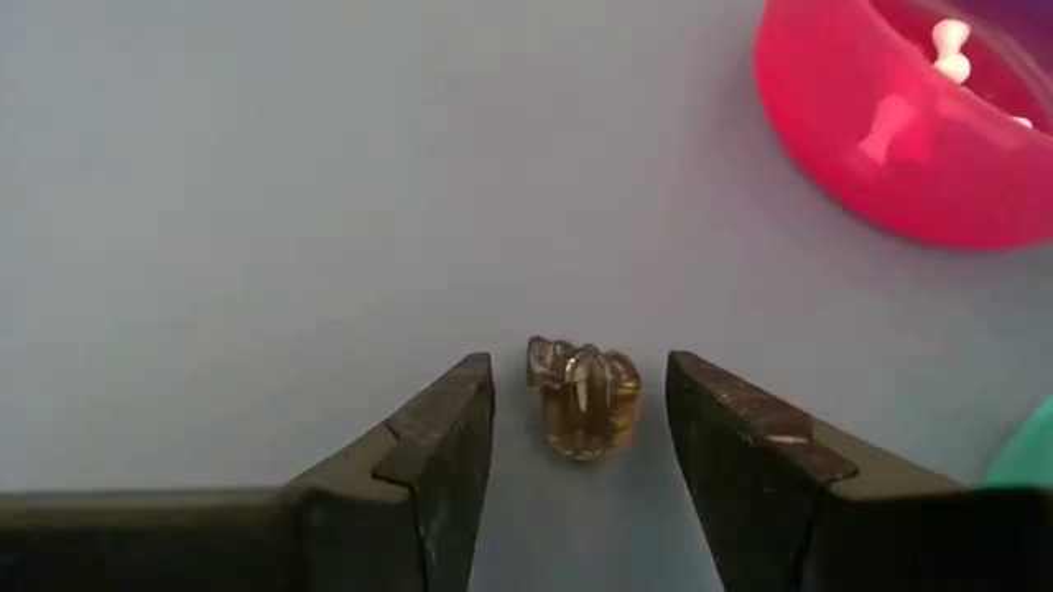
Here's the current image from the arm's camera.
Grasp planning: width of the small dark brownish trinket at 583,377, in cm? Maybe 2 centimetres.
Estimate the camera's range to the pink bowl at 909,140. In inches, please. The depth is 4 inches.
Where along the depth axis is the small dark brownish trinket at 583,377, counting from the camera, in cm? I'd say 10 centimetres.
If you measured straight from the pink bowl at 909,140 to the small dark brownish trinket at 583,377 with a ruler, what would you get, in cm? 8 centimetres or so.
